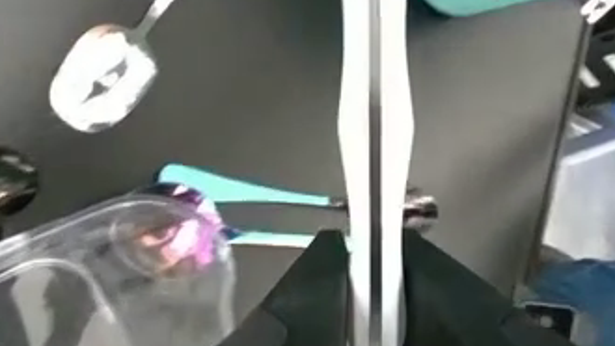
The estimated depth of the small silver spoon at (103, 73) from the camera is 26 cm.
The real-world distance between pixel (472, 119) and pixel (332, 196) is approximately 14 cm.
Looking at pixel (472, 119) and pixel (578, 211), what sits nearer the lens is pixel (472, 119).
